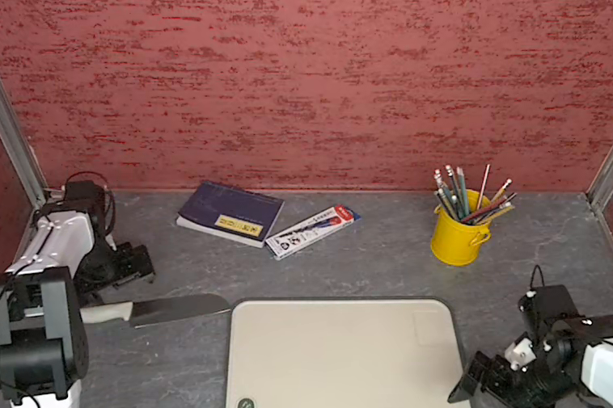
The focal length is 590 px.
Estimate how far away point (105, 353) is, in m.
0.99
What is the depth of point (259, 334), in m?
1.02
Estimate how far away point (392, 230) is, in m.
1.18
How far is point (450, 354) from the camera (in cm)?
99.6
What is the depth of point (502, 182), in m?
1.04
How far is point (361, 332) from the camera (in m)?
1.02
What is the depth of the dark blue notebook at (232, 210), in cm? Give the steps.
Edges: (190, 195), (274, 225)
Physical span ≈ 18.9 cm
Apparent span = √((274 - 190)² + (225 - 195)²) = 89 px
Distance = focal length · physical span / apparent span = 590 · 18.9 / 89 = 125.3 cm
